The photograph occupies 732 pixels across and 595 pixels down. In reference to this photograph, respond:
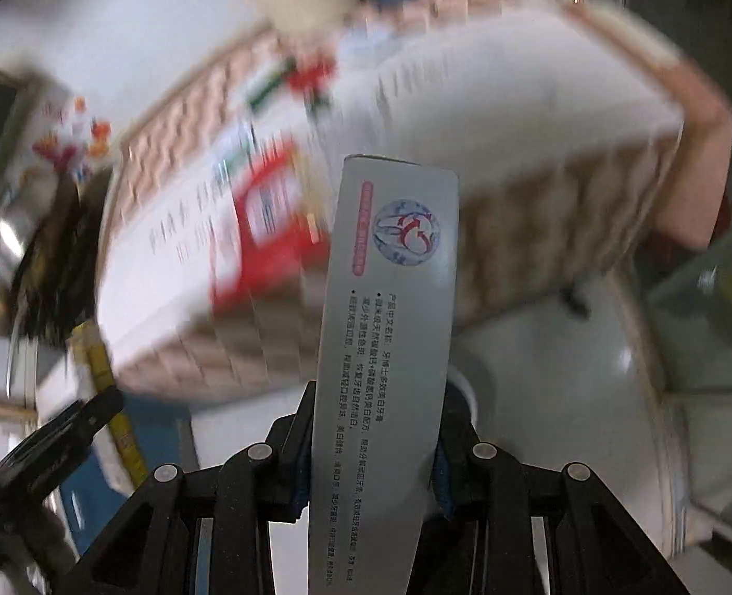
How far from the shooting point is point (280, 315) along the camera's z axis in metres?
0.28

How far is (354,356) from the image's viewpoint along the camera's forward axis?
0.279 ft

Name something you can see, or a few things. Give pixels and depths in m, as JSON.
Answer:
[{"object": "long grey toothpaste box", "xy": [388, 349], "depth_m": 0.086}]

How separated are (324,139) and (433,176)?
19.8 centimetres

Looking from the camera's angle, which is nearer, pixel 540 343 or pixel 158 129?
pixel 158 129

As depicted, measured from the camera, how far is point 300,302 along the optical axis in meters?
0.27

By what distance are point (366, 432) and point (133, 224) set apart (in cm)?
50.5

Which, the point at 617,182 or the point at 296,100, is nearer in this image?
the point at 617,182

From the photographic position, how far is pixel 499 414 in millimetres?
803

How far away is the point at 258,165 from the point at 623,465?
1.08 meters

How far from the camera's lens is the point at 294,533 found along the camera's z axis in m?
0.93

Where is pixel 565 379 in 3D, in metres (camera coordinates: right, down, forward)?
(0.557, 0.224, 0.752)

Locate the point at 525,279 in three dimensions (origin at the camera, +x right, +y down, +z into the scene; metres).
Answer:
(0.175, -0.021, 0.321)

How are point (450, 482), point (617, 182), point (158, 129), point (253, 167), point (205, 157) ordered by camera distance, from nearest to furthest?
1. point (450, 482)
2. point (617, 182)
3. point (253, 167)
4. point (205, 157)
5. point (158, 129)

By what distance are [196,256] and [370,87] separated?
9.09 inches

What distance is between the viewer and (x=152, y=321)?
0.29m

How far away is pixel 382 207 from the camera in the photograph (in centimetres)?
8.9

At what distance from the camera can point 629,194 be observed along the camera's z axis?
0.671ft
